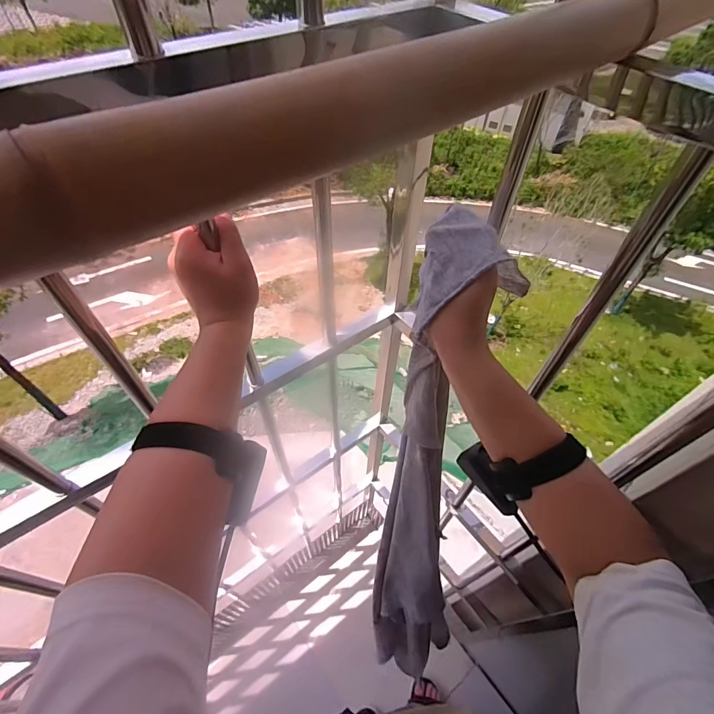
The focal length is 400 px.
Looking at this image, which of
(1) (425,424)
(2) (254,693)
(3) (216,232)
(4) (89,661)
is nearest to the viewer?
(4) (89,661)

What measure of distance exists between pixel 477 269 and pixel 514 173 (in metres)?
0.094

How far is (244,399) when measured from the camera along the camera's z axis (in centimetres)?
51.7

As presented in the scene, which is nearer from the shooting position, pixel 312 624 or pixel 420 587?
pixel 420 587

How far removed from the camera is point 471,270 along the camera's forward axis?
0.333 m

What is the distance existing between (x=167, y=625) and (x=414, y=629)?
557mm

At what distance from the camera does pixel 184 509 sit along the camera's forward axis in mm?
266

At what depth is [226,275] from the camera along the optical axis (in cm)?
34.5

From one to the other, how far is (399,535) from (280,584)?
981 mm

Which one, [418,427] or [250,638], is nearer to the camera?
[418,427]

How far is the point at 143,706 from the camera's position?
178mm

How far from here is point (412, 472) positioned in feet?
1.673

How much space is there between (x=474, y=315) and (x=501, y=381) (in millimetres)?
63

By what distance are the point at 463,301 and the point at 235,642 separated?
1446 mm

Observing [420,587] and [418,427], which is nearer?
[418,427]

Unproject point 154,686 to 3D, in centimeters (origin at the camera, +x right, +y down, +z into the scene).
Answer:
(-9.4, 15.3, 18.4)

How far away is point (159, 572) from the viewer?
247 millimetres

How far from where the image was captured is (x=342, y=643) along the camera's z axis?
131.8cm

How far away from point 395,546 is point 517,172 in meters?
0.523

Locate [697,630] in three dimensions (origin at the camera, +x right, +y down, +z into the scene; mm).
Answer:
(210, 169, 245)

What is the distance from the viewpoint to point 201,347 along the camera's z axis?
34.3 cm

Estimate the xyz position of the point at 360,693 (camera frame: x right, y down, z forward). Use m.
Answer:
(0.011, 1.071, 1.262)

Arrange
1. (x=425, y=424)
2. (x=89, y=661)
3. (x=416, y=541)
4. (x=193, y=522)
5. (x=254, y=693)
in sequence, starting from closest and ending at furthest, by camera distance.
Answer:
(x=89, y=661), (x=193, y=522), (x=425, y=424), (x=416, y=541), (x=254, y=693)
